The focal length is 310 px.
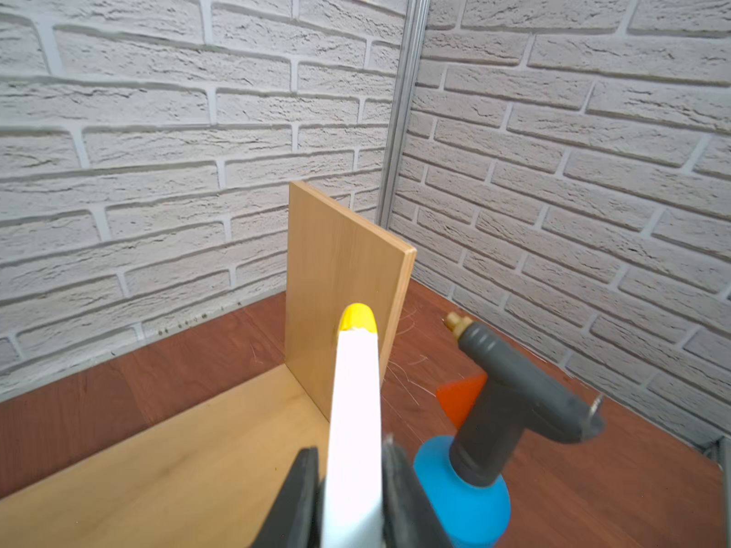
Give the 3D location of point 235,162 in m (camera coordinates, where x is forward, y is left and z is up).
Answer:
(0.505, 0.216, 0.172)

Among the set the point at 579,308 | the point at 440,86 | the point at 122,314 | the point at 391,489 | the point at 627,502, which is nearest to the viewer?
the point at 391,489

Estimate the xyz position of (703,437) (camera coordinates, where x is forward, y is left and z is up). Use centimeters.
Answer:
(52.3, -55.5, -25.1)

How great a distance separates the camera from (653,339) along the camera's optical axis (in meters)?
0.532

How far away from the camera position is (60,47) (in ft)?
1.052

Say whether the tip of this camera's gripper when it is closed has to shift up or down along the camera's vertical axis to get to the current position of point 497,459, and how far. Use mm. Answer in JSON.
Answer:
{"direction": "down", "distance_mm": 82}

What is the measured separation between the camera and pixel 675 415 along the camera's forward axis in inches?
21.30

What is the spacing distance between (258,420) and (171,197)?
339 mm

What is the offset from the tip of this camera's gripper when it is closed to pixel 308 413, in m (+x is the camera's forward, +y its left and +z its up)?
(0.253, 0.062, -0.097)

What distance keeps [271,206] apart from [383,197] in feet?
1.053

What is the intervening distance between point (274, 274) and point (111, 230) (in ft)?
0.978

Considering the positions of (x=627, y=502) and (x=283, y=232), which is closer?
(x=627, y=502)

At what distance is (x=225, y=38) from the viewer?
42.5 cm

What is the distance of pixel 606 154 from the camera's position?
506 millimetres

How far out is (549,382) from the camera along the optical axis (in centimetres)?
20.6

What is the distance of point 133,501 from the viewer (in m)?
0.254

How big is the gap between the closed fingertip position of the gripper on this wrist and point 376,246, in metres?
0.144

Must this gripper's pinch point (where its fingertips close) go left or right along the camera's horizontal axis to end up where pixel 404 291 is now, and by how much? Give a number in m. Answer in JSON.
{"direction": "right", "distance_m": 0.031}

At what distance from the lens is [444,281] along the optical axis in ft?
2.562

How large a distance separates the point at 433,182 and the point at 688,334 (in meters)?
0.501

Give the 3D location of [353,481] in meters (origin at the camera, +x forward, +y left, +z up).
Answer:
(0.071, 0.003, -0.046)

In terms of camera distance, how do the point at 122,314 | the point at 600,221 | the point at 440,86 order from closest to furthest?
the point at 122,314 → the point at 600,221 → the point at 440,86

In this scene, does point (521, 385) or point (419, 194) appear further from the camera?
point (419, 194)

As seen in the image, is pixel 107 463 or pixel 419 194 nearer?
pixel 107 463

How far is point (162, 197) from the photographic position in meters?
0.450

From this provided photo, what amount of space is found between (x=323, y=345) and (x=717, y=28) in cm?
59.2

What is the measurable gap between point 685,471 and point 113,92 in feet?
2.933
